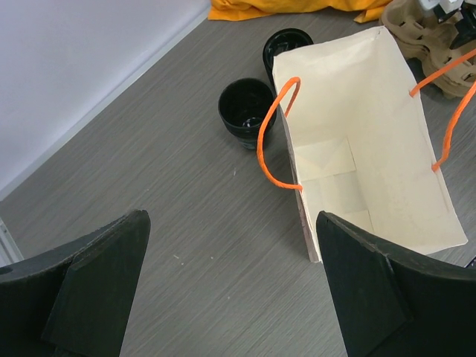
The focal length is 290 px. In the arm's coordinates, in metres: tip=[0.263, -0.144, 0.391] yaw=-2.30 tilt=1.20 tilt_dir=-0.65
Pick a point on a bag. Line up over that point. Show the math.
Bag: pixel (362, 155)
Where the gripper would land: (276, 257)
Error right in the image ≈ 0.145 m
Error up in the image ≈ 0.147 m
Image right, in the arm's axes = (cos(yaw), sin(yaw)) = (cos(-2.30), sin(-2.30)) = (-0.666, -0.746)
Image up, in the arm's axes = (-sin(yaw), cos(yaw)) = (0.746, -0.666)
Move = error right × image right + error up × image up = 0.145 × (-0.666, -0.746) + 0.147 × (0.746, -0.666) = (0.013, -0.206) m
New position = tip + move = (0.263, -0.144) + (0.013, -0.206) = (0.276, -0.350) m
Distance to move = √(0.013² + (-0.206)²) = 0.206 m
Lined up before the move (within 0.02 m)? 0.206 ≥ 0.02, so no
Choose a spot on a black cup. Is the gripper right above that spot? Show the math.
Black cup: pixel (245, 102)
Where the gripper would land: (276, 257)
Error right in the image ≈ -0.035 m
Error up in the image ≈ 0.252 m
Image right, in the arm's axes = (cos(yaw), sin(yaw)) = (cos(-2.30), sin(-2.30)) = (-0.666, -0.746)
Image up, in the arm's axes = (-sin(yaw), cos(yaw)) = (0.746, -0.666)
Move = error right × image right + error up × image up = -0.035 × (-0.666, -0.746) + 0.252 × (0.746, -0.666) = (0.211, -0.142) m
New position = tip + move = (0.263, -0.144) + (0.211, -0.142) = (0.474, -0.286) m
Distance to move = √(0.211² + (-0.142)²) = 0.254 m
Lined up (within 0.02 m)? 0.254 ≥ 0.02, so no
